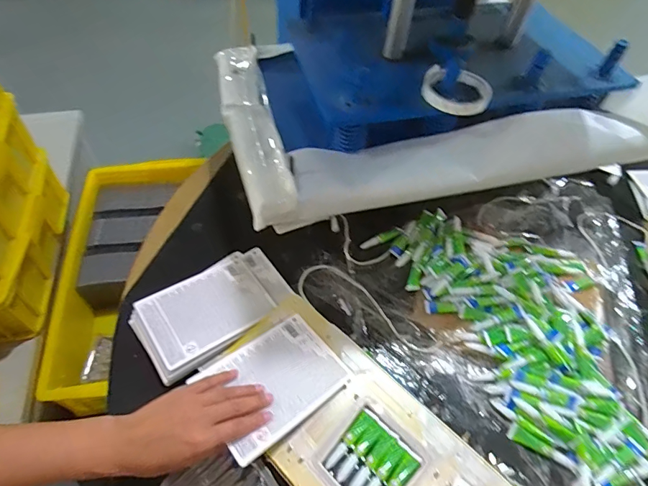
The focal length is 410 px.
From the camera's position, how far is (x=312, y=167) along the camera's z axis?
557 mm

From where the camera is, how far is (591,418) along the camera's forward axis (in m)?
0.545

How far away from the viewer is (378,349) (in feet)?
1.980

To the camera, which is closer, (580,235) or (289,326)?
(289,326)

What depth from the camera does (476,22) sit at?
30.44 inches

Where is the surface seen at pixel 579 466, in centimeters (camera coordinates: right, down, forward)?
(30.4, 26.5, 51.9)

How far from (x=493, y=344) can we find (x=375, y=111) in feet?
1.182

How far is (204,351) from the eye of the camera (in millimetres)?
545

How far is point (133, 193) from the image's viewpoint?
1.019m

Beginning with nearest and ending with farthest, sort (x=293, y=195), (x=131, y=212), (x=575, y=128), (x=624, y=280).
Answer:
(x=293, y=195) < (x=575, y=128) < (x=624, y=280) < (x=131, y=212)

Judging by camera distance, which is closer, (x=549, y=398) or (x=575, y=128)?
(x=549, y=398)

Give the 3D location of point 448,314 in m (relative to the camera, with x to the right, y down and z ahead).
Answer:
(0.182, 0.104, 0.619)

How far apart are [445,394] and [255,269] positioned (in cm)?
32.5

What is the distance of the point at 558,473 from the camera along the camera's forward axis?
1.704 ft

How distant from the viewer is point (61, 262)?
90.3 cm

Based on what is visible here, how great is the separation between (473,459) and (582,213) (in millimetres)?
506

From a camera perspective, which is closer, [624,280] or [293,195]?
[293,195]

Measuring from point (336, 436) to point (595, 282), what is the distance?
1.600 ft

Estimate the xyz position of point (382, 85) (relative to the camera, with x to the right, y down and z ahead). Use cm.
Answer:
(8.2, -22.4, 57.3)

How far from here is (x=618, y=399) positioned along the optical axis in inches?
22.27

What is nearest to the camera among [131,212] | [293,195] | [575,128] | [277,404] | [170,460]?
[170,460]

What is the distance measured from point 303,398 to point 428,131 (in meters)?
0.403

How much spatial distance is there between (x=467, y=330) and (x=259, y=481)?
337 millimetres
